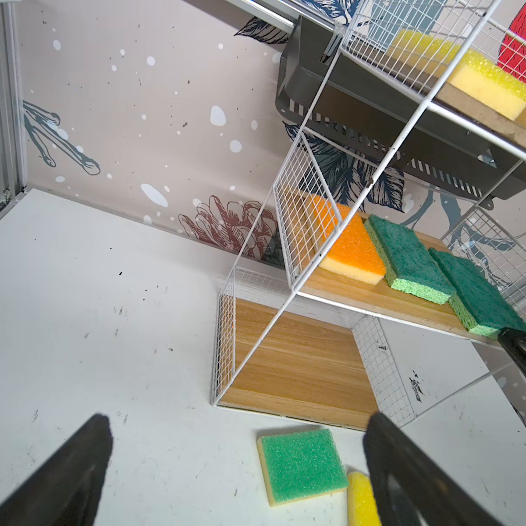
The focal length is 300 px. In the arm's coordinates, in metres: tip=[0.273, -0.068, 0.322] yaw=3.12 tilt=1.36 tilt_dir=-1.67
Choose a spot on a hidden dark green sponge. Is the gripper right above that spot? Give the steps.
Hidden dark green sponge: at (481, 307)
Going straight down, the gripper lands: below the image
Error right in the image ≈ 0.310 m
Error up in the image ≈ 0.175 m
Image right, in the arm's axes = (cos(yaw), sin(yaw)) = (cos(3.12), sin(3.12)) = (-1.000, 0.022)
Image up, in the arm's axes = (-sin(yaw), cos(yaw)) = (-0.022, -1.000)
Move = error right · image right + error up · image up = 0.310 · (-1.000, 0.022) + 0.175 · (-0.022, -1.000) = (-0.314, -0.168) m
New position = tip + move = (0.273, -0.068) + (-0.314, -0.168) = (-0.041, -0.236) m
Length of the move = √((-0.314)² + (-0.168)²) = 0.356 m
Lined up (within 0.02 m)? 0.356 ≥ 0.02, so no
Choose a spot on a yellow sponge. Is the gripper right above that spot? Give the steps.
Yellow sponge: at (361, 497)
Going straight down, the gripper lands: below the image
Error right in the image ≈ 0.300 m
Error up in the image ≈ 0.070 m
Image right, in the arm's axes = (cos(yaw), sin(yaw)) = (cos(3.12), sin(3.12)) = (-1.000, 0.022)
Image up, in the arm's axes = (-sin(yaw), cos(yaw)) = (-0.022, -1.000)
Move = error right · image right + error up · image up = 0.300 · (-1.000, 0.022) + 0.070 · (-0.022, -1.000) = (-0.302, -0.063) m
New position = tip + move = (0.273, -0.068) + (-0.302, -0.063) = (-0.029, -0.131) m
Length of the move = √((-0.302)² + (-0.063)²) = 0.309 m
Lined up (within 0.02 m)? 0.309 ≥ 0.02, so no
